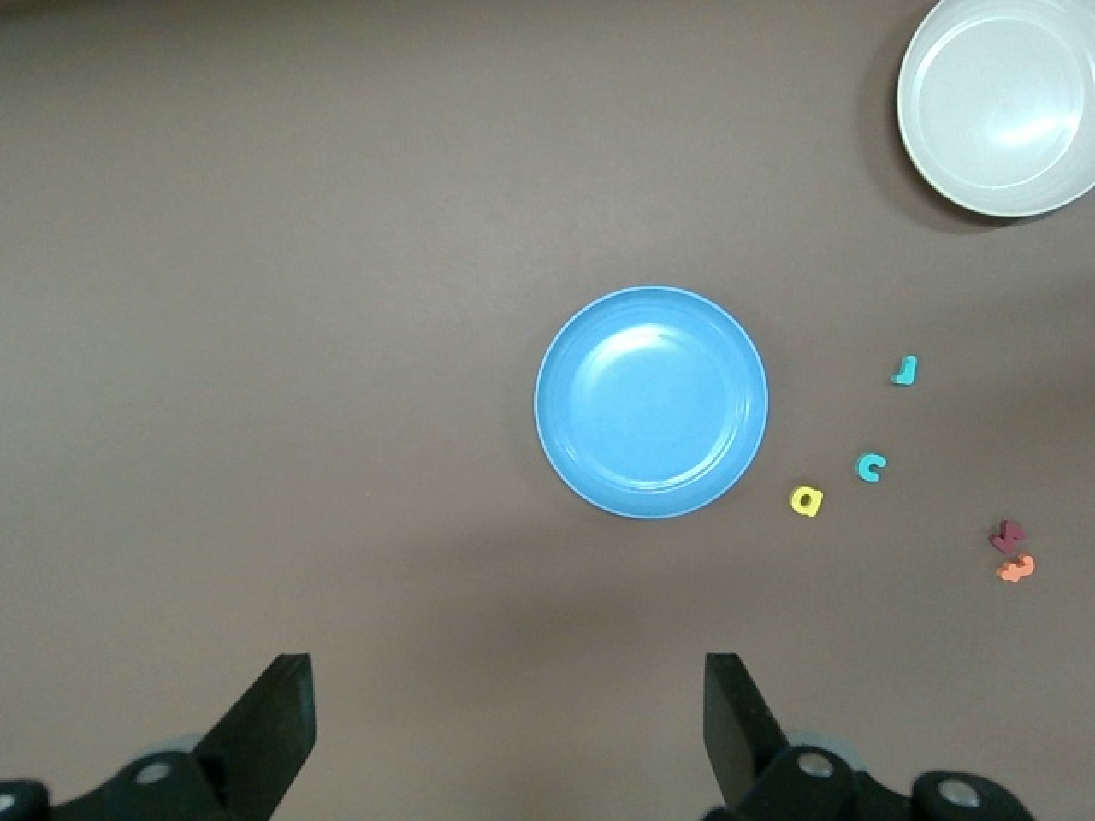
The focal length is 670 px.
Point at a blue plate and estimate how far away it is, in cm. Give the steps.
Pixel: (652, 401)
Endpoints: (534, 402), (769, 402)
Size in pixels = 769 - 534 = 235 px
Physical size: about 19.8 cm
Distance = focal length * physical size / size in pixels = 670 * 19.8 / 235 = 56.5 cm
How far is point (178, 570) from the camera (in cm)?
60.3
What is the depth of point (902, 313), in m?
0.574
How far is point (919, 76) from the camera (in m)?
0.549
